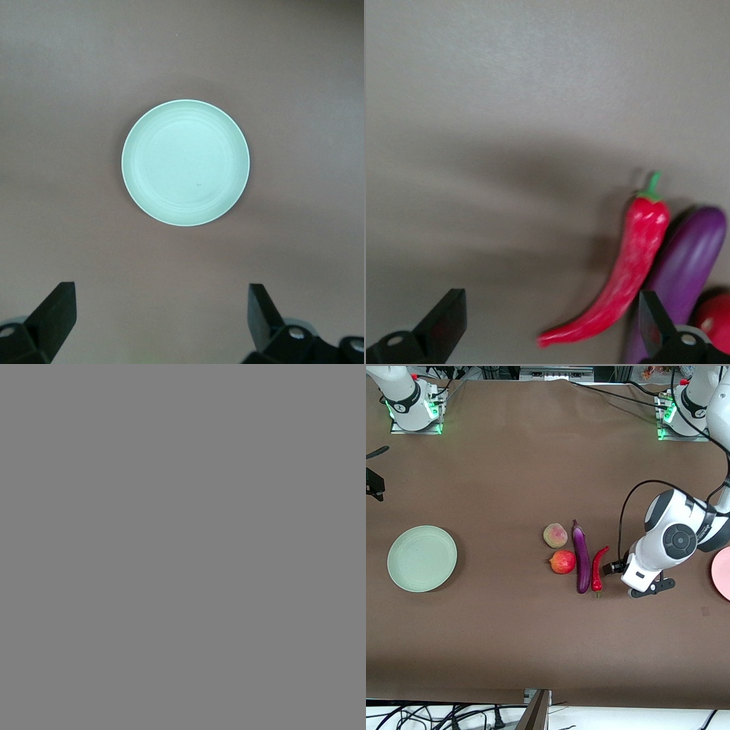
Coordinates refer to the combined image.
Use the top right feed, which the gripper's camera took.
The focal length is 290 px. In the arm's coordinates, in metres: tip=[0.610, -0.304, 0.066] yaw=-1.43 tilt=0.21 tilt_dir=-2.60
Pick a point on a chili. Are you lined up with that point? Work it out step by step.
Chili: pixel (631, 266)
Where the gripper would land: (551, 237)
Error right in the picture ~ 0.060 m
Error up in the picture ~ -0.019 m
Picture right, in the arm's axes = (cos(yaw), sin(yaw)) = (cos(-1.43), sin(-1.43)) = (0.140, -0.990)
Picture up, in the arm's axes = (-sin(yaw), cos(yaw)) = (0.990, 0.140)
Move = error right * picture right + error up * picture up = 0.060 * (0.140, -0.990) + (-0.019) * (0.990, 0.140) = (-0.010, -0.062) m
Goal = tip + move = (0.610, -0.304) + (-0.010, -0.062) = (0.600, -0.366) m
Distance to move = sqrt((-0.010)**2 + (-0.062)**2) = 0.063 m
Lined up (within 0.02 m)? 0.063 >= 0.02, so no
